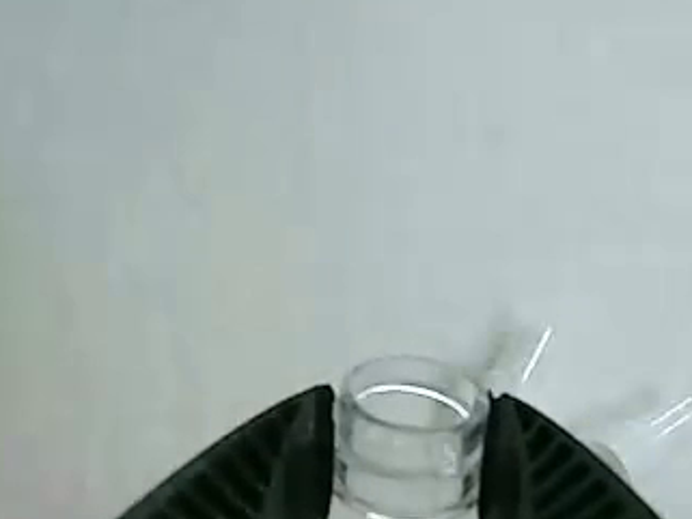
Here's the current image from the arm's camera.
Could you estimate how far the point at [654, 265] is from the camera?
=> Approximately 0.360 m.
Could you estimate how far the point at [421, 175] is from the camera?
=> Approximately 0.352 m.
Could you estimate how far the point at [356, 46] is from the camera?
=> Approximately 0.359 m.
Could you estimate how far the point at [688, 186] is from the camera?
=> Approximately 0.371 m.
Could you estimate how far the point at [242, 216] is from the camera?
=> Approximately 0.336 m.
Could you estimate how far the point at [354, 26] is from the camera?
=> Approximately 0.360 m.
